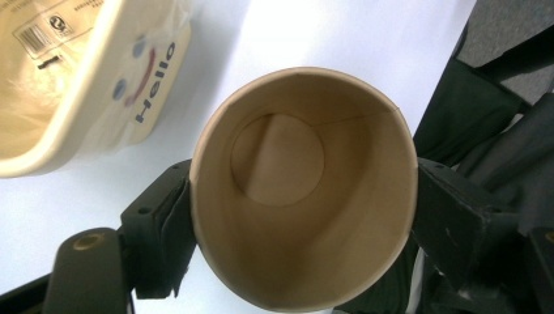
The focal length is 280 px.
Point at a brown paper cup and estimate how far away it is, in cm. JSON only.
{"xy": [303, 187], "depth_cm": 16.3}
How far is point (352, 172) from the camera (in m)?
0.116
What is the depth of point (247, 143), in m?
0.158
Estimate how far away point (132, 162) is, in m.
0.269
